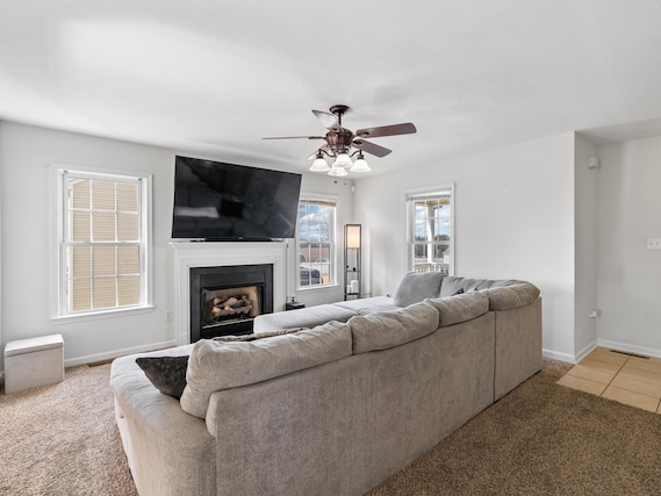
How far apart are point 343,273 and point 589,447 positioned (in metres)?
4.23

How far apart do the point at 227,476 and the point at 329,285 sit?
458cm

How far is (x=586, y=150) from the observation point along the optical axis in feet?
12.2

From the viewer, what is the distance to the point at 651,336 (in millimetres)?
3694

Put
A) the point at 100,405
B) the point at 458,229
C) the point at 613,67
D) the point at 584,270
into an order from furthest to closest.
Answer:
the point at 458,229
the point at 584,270
the point at 100,405
the point at 613,67

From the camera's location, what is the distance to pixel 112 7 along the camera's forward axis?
171 cm

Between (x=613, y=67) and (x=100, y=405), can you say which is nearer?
(x=613, y=67)

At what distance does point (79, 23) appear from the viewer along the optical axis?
185 centimetres

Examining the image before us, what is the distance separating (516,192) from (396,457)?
10.6 feet

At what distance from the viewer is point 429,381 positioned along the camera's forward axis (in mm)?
2059

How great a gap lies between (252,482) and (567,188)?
3789mm

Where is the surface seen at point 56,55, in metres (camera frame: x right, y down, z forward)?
(-1.62, -1.14, 2.16)

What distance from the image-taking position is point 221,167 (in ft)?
14.1

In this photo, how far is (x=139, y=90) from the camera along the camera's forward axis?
2.63 meters

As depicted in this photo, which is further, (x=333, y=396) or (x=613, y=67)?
(x=613, y=67)

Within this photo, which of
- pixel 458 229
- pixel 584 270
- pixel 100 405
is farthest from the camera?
pixel 458 229

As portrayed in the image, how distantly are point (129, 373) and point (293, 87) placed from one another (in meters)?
2.09

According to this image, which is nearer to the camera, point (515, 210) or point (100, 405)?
point (100, 405)

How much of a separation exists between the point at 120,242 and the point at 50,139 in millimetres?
1168

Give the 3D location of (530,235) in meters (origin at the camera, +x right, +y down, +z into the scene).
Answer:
(2.23, -0.14, 3.85)

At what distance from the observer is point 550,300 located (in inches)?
145

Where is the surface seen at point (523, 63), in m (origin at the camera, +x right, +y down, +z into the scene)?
(1.20, -1.15, 2.15)

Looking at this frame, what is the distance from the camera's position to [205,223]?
14.3 feet
